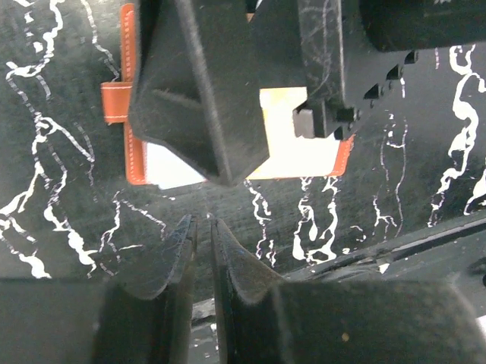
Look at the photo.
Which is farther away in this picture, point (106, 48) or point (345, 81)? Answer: point (106, 48)
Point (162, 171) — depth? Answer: 7.7 inches
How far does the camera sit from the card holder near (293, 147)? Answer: 8.9 inches
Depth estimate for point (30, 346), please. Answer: 1.1 inches
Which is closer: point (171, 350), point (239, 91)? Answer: point (171, 350)
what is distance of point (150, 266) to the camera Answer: 3.4 inches
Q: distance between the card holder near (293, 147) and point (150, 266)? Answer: 6.2 inches
